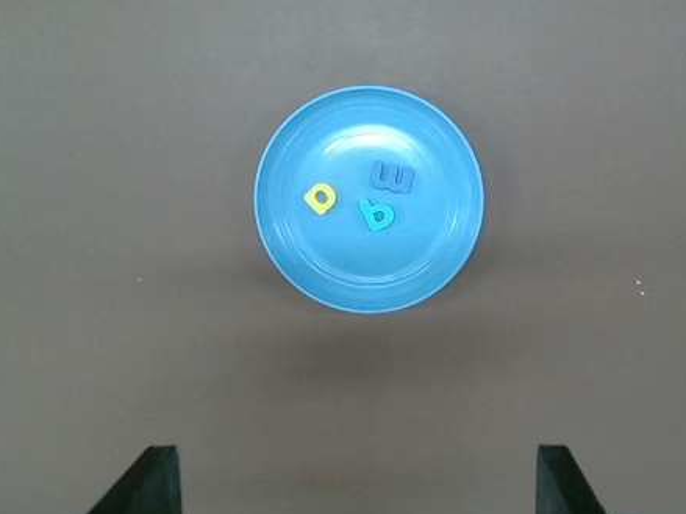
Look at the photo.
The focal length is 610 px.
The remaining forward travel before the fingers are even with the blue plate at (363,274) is 0.385 meters.
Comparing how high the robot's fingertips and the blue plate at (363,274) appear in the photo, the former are lower.
